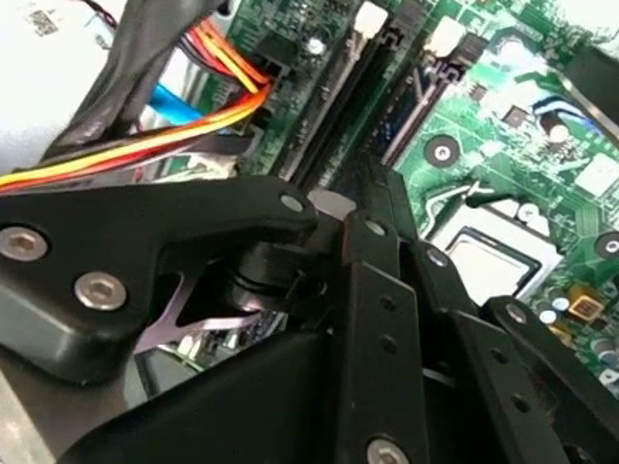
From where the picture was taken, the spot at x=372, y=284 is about 98 mm away.
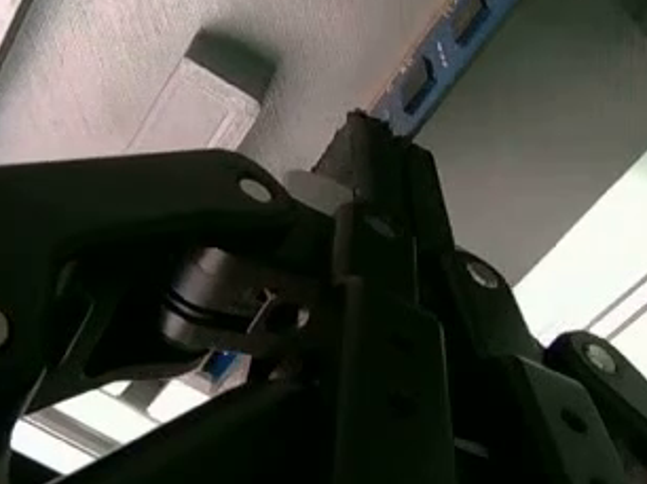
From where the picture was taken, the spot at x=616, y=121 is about 170 mm away.
